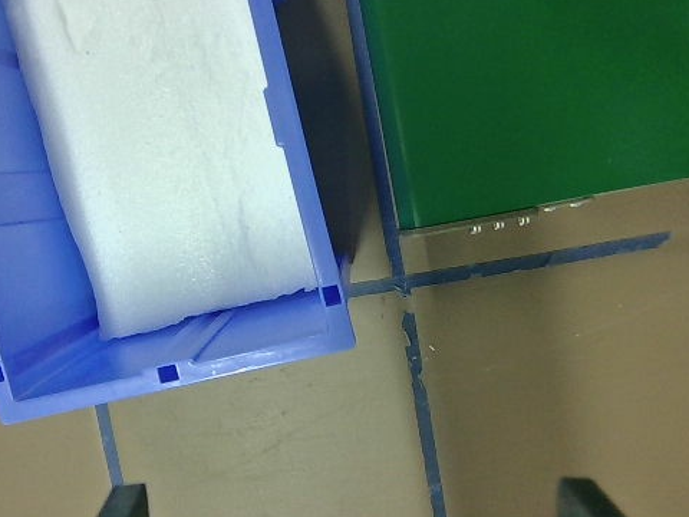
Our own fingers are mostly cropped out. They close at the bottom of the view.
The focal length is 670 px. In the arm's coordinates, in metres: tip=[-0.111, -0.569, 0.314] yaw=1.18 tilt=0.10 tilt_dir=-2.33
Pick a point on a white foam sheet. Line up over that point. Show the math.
White foam sheet: at (134, 22)
Going straight down, the gripper lands at: (354, 343)
Gap right in the image ≈ -0.144 m
Gap up in the image ≈ 0.193 m
Image right, in the arm's axes = (cos(yaw), sin(yaw)) = (cos(1.18), sin(1.18)) = (0.381, 0.925)
Image up, in the arm's axes = (-sin(yaw), cos(yaw)) = (-0.925, 0.381)
Move = gap right * image right + gap up * image up = -0.144 * (0.381, 0.925) + 0.193 * (-0.925, 0.381) = (-0.233, -0.060) m
Goal = tip + move = (-0.111, -0.569) + (-0.233, -0.060) = (-0.344, -0.629) m
Length of the move = sqrt((-0.233)^2 + (-0.060)^2) = 0.241 m
Already lined up (within 0.02 m)? 0.241 >= 0.02, so no
